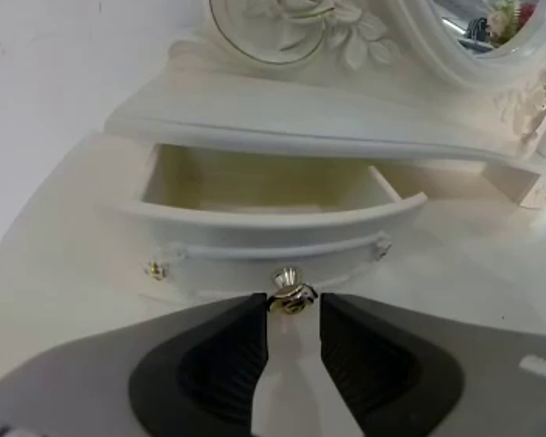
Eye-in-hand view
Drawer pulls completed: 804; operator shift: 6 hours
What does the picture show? A black gripper is at the gold-coloured knob of an open drawer in a white vanity with carved decoration and a mirror.
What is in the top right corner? It is part of a mirror in a white frame.
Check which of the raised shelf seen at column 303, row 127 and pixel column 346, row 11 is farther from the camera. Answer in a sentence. That's pixel column 346, row 11.
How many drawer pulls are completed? 804 drawer pulls are completed.
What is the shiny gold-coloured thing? A drawer knob
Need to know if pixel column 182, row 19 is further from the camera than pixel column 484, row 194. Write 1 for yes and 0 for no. 0
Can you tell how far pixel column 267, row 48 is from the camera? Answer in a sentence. It's roughly 18.3 centimeters from the lens.
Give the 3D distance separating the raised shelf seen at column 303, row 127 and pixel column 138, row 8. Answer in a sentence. The distance is about 21.6 centimeters.
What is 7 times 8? 56
